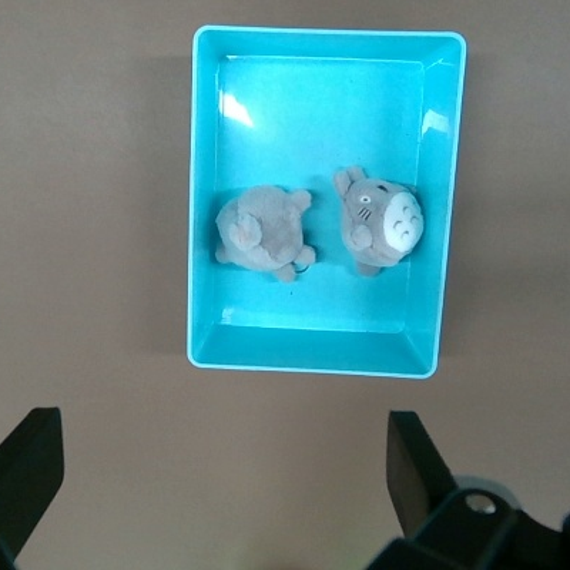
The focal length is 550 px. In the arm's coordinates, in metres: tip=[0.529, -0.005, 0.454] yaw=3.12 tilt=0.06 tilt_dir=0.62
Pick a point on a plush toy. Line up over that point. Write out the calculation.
Plush toy: at (260, 224)
Spot straight below the gripper: (267, 247)
Offset right in the image ≈ -0.007 m
Offset up in the image ≈ 0.024 m
Image right, in the arm's axes = (cos(yaw), sin(yaw)) = (cos(3.12), sin(3.12)) = (-1.000, 0.022)
Image up, in the arm's axes = (-sin(yaw), cos(yaw)) = (-0.022, -1.000)
Move = offset right × image right + offset up × image up = -0.007 × (-1.000, 0.022) + 0.024 × (-0.022, -1.000) = (0.006, -0.024) m
New position = tip + move = (0.529, -0.005) + (0.006, -0.024) = (0.535, -0.029) m
Length of the move = √(0.006² + (-0.024)²) = 0.025 m
Lined up to begin with (within 0.02 m)? 0.025 ≥ 0.02, so no
